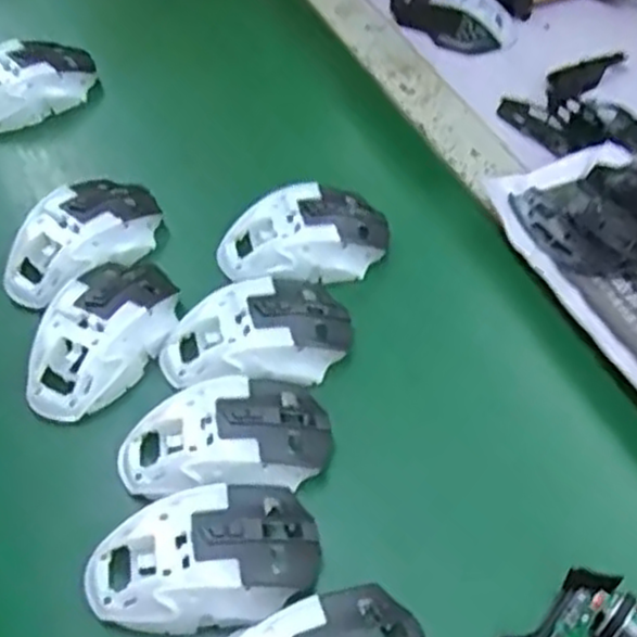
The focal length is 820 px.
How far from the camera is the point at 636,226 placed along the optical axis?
577 mm

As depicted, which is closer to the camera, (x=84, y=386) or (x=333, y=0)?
(x=84, y=386)

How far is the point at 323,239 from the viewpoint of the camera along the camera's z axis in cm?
53.9

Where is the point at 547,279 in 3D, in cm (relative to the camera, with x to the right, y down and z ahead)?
(15.2, -2.6, 53.9)

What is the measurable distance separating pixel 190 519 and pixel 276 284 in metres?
0.159

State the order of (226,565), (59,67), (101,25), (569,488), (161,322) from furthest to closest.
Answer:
(101,25) > (59,67) > (161,322) > (569,488) > (226,565)

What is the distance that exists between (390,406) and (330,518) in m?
0.081

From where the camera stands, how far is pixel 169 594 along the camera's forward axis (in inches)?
15.61

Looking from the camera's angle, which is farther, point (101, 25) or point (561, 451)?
point (101, 25)

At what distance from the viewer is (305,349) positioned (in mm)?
491

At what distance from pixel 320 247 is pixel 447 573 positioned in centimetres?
22.2

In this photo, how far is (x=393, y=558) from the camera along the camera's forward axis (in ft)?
1.415

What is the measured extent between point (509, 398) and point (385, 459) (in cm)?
8.5

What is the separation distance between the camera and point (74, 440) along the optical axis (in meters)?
0.606

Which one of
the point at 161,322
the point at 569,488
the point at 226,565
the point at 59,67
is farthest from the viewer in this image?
the point at 59,67

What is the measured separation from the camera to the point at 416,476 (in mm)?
458

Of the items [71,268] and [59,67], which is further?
[59,67]

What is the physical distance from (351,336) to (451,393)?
0.073 metres

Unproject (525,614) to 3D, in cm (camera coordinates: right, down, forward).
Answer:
(10.5, 15.0, 41.3)

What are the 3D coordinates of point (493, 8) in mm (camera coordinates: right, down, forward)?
(158, -280, 736)

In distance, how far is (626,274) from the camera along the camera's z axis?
55.4cm

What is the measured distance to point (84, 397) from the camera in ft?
1.576

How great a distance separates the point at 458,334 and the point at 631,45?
1.275 feet
